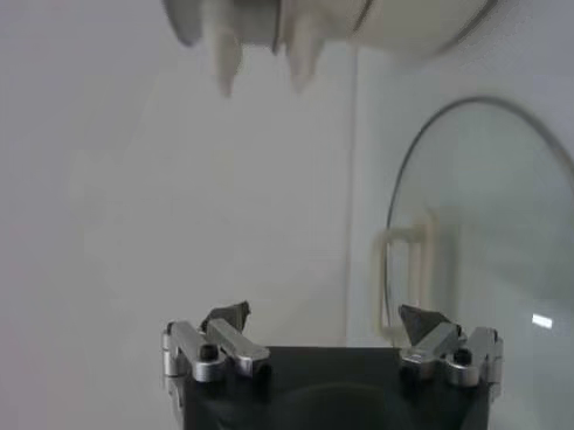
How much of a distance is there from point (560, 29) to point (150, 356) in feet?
2.107

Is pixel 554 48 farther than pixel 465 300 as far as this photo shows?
No

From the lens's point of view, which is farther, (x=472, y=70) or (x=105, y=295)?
(x=105, y=295)

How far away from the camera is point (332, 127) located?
586 mm

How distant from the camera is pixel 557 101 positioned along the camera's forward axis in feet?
0.644

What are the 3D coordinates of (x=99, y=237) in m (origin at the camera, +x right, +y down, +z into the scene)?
(-0.275, 0.034, 0.584)

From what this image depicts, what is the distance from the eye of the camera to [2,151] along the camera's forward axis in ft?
1.809

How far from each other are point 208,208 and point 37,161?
243 mm

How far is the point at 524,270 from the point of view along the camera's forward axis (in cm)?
21.8

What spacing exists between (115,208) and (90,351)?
8.96 inches

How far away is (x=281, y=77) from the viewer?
1.874 feet

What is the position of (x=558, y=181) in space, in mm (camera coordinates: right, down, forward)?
(144, -18, 195)

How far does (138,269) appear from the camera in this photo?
0.595m

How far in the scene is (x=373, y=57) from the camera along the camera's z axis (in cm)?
49.0

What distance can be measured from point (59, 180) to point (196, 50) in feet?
0.887

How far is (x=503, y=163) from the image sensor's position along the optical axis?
0.772ft

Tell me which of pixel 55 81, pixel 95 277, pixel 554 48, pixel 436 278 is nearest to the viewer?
pixel 554 48

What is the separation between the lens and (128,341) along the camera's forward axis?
61.1cm

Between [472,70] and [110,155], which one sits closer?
[472,70]

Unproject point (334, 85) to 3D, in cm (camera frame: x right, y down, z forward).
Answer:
(7.3, -19.5, 57.8)

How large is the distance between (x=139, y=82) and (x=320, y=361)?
520 mm

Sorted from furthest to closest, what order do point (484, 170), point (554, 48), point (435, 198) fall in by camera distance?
point (435, 198)
point (484, 170)
point (554, 48)

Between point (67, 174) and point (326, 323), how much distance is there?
451mm
